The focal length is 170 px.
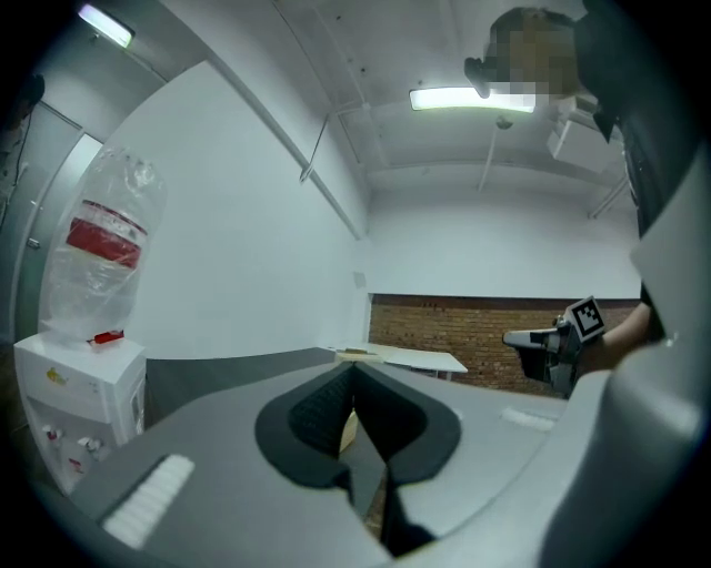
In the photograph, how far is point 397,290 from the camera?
1.915 metres

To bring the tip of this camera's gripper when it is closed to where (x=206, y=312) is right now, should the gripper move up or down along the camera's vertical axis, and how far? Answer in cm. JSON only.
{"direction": "down", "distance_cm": 6.5}

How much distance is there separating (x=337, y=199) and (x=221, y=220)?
106.7 centimetres

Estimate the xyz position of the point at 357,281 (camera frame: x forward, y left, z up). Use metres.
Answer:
(2.003, -0.069, 0.028)

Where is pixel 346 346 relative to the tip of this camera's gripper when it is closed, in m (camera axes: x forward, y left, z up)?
(1.375, 0.056, -0.527)

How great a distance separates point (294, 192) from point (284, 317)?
82.7 cm

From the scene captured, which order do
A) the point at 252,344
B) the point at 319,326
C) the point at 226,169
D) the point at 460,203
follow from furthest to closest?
1. the point at 460,203
2. the point at 319,326
3. the point at 252,344
4. the point at 226,169

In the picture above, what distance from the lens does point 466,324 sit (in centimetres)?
165.2

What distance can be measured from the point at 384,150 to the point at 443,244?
138.6cm

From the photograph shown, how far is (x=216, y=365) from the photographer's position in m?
0.530

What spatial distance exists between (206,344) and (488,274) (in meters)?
2.388

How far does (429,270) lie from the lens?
182.8 centimetres

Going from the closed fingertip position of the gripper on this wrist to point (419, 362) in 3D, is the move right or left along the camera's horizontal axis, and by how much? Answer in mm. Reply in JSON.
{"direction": "right", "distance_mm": 503}

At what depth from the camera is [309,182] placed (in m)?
1.144

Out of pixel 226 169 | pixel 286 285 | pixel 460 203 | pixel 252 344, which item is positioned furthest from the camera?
pixel 460 203

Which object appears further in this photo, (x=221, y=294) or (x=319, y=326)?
(x=319, y=326)

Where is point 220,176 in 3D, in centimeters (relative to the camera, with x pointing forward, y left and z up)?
(56.1, 58.2, 47.6)

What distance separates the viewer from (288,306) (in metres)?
1.020

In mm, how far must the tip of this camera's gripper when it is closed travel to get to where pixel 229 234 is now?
823

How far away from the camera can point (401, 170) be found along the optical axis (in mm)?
1898

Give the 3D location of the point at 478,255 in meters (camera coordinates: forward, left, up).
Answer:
(1.651, -1.453, 0.320)

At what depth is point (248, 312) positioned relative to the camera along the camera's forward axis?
2.481 feet

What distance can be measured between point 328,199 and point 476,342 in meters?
2.131

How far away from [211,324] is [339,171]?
1.616 meters

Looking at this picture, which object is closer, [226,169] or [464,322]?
[226,169]

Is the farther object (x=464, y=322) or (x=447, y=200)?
(x=447, y=200)

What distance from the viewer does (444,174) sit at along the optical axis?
5.901ft
